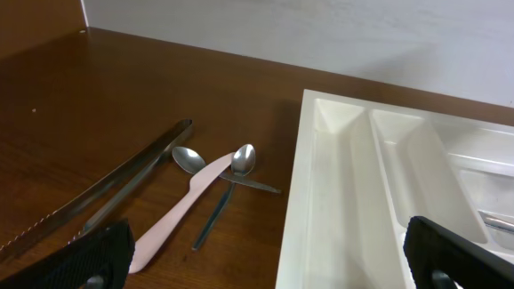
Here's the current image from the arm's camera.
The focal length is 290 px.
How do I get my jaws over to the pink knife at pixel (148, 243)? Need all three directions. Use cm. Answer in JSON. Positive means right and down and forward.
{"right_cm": -10.6, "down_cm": 12.5, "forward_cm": 11.1}
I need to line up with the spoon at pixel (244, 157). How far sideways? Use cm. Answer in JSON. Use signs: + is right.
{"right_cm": -3.1}
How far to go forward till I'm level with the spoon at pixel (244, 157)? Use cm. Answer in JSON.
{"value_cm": 21.2}
